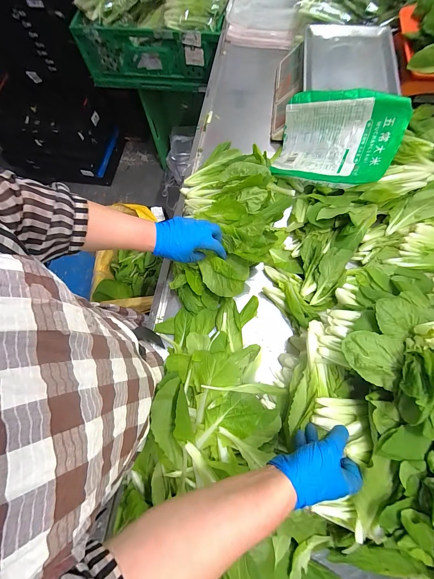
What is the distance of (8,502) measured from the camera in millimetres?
162

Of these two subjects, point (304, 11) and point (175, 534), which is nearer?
point (175, 534)

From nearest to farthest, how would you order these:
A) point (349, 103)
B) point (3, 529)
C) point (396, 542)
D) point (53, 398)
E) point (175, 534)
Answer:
point (3, 529) → point (53, 398) → point (175, 534) → point (396, 542) → point (349, 103)

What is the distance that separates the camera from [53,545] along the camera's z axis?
0.183 meters

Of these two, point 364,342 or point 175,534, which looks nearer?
point 175,534

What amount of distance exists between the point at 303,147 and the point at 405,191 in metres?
0.284

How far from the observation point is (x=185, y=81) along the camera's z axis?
1.089 metres

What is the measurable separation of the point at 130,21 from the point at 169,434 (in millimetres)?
1412

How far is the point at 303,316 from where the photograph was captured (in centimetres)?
54.4

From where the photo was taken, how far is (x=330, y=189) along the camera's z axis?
614 mm

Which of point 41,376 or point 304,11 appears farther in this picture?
point 304,11

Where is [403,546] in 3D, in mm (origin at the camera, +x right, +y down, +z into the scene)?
(245, 337, 334)

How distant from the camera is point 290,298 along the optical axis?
559mm

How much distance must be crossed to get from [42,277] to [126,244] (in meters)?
0.205

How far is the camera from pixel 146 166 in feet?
5.907

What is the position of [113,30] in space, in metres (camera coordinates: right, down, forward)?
(-0.398, -0.997, 0.981)

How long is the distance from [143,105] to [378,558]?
6.044 feet

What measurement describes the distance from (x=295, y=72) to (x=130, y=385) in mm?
931

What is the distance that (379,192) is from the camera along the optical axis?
22.01 inches

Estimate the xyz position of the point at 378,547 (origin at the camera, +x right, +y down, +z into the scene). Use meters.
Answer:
(0.243, 0.388, 0.383)

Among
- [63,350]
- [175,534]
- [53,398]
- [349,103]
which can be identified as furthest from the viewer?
[349,103]

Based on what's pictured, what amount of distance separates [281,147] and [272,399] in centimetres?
69.9

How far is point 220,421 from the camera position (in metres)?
0.450
